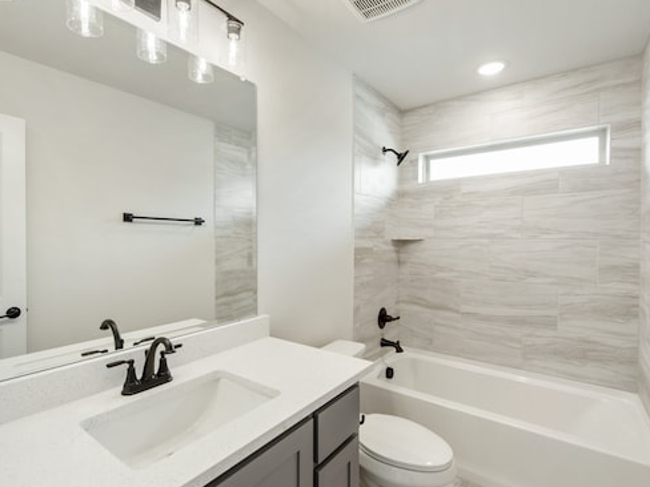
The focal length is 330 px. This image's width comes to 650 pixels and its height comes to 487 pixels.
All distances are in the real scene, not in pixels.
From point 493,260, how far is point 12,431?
8.79 ft

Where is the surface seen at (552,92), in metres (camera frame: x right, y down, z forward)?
(1.55, -1.04, 2.32)

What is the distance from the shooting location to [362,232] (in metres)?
2.42

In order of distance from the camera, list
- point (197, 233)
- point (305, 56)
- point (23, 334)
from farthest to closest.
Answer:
point (305, 56) → point (197, 233) → point (23, 334)

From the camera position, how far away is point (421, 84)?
2.45 meters

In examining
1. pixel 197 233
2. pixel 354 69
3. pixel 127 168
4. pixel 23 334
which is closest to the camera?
pixel 23 334

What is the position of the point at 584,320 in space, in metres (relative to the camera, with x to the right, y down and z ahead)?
(1.69, 0.50, 2.25)

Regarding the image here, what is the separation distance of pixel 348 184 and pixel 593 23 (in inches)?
60.8

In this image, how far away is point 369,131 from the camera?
2.50 meters

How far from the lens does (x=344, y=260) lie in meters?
2.22

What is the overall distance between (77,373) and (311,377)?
706 millimetres

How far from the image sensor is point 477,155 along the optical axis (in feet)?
8.75

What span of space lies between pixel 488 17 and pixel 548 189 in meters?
1.22

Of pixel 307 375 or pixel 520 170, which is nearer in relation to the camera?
pixel 307 375

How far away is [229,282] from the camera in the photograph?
1468mm

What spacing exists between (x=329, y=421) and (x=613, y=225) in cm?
222

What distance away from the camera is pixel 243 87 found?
150 cm

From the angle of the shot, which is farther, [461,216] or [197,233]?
[461,216]

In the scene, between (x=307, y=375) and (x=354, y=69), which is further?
(x=354, y=69)

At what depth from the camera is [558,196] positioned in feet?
7.57

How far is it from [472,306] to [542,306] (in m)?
0.45

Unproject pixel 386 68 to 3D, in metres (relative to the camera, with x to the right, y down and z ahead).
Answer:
(0.41, -1.19, 2.23)

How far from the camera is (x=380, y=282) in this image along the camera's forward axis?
2.64 meters
